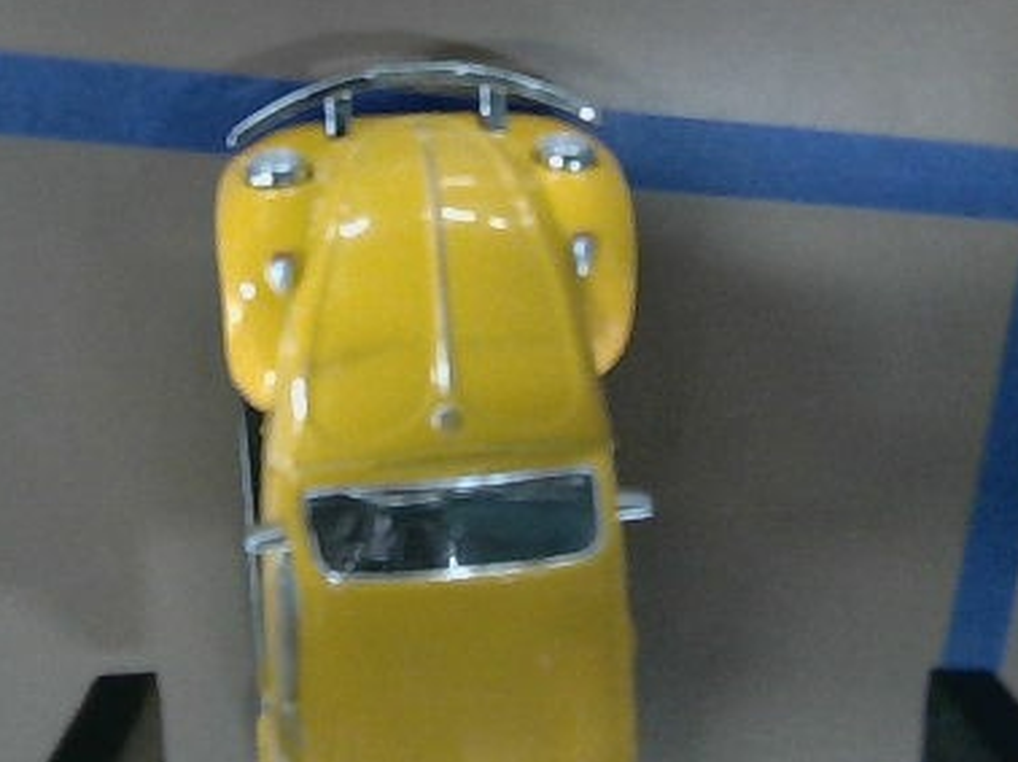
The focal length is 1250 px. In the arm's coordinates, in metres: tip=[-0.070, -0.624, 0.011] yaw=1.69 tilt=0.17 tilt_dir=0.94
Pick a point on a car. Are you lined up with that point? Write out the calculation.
Car: at (426, 259)
Going straight down, the gripper lands at: (550, 697)
Error right in the image ≈ -0.016 m
Error up in the image ≈ 0.060 m
Image right, in the arm's axes = (cos(yaw), sin(yaw)) = (cos(1.69), sin(1.69)) = (-0.119, 0.993)
Image up, in the arm's axes = (-sin(yaw), cos(yaw)) = (-0.993, -0.119)
Move = error right × image right + error up × image up = -0.016 × (-0.119, 0.993) + 0.060 × (-0.993, -0.119) = (-0.058, -0.023) m
Target = tip + move = (-0.070, -0.624) + (-0.058, -0.023) = (-0.128, -0.647) m
Distance to move = √((-0.058)² + (-0.023)²) = 0.062 m
Lined up (within 0.02 m)? 0.062 ≥ 0.02, so no
